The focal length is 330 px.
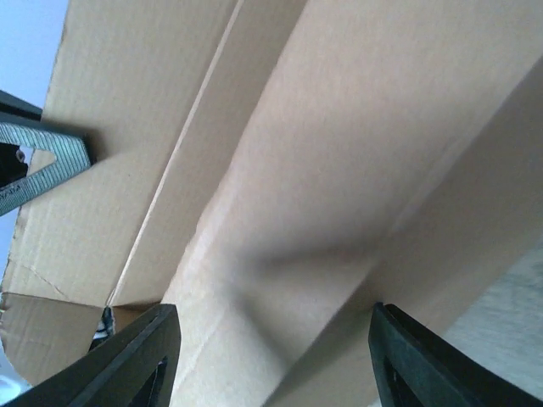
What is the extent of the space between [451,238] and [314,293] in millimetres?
45

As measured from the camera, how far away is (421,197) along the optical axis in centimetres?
7.7

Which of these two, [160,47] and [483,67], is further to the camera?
[160,47]

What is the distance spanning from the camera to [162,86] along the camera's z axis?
15.6cm

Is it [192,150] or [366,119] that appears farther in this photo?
[192,150]

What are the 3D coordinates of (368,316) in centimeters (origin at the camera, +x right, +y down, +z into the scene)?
(3.0, 3.4, 10.0)

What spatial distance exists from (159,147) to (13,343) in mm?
147

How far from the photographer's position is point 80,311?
0.204 metres

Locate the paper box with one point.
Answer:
[322,170]

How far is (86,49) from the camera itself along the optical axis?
14.1cm

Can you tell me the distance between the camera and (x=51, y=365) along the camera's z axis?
206 millimetres

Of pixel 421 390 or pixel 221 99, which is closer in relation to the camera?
pixel 421 390

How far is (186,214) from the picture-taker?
0.642 ft

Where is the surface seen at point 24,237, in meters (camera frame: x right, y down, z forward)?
(-0.130, 0.018, 0.173)

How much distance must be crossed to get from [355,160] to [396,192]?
1.6 cm

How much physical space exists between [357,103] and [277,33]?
87mm

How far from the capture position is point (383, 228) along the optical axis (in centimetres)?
8.2

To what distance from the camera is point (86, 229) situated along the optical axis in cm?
18.0
